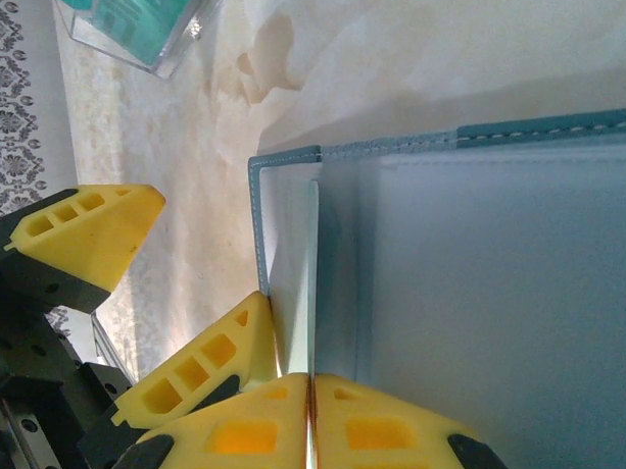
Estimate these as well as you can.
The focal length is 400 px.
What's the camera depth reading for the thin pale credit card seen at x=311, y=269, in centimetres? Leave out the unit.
11.9
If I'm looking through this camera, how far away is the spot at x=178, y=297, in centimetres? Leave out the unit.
26.8
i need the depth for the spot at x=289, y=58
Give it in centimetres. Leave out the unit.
13.6
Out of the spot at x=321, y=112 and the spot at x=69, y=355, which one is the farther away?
spot at x=69, y=355
